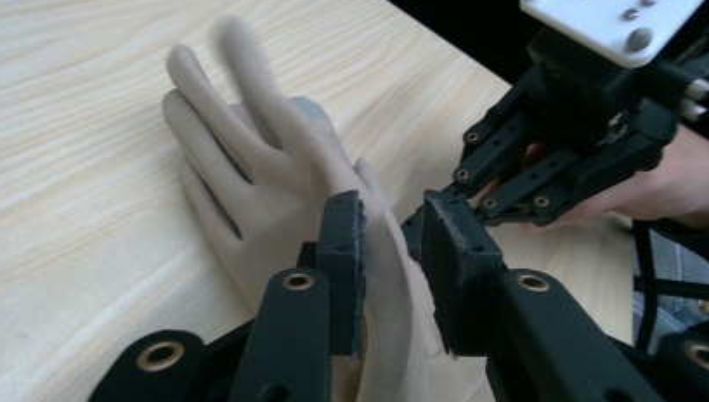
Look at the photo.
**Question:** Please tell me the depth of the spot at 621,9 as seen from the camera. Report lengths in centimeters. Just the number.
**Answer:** 12.9

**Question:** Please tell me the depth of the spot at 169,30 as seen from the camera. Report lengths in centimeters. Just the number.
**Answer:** 25.1

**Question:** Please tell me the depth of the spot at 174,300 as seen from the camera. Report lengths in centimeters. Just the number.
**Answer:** 15.5

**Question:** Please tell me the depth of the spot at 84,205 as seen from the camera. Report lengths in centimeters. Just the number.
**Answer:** 16.4

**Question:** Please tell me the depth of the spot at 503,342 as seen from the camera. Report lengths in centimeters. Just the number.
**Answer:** 7.2

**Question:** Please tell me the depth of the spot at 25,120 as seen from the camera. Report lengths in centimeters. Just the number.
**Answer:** 17.7

